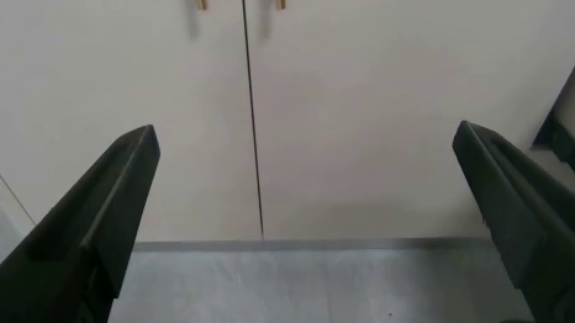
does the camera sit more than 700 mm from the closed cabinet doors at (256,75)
No.
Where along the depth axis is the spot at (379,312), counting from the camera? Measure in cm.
The spot at (379,312) sits about 77.5 cm away.
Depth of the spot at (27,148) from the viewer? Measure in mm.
561 mm.
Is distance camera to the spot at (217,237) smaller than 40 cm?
No.
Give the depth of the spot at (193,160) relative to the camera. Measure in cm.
Approximately 59.0 cm.
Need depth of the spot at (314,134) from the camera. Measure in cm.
Roughly 56.0 cm from the viewpoint.
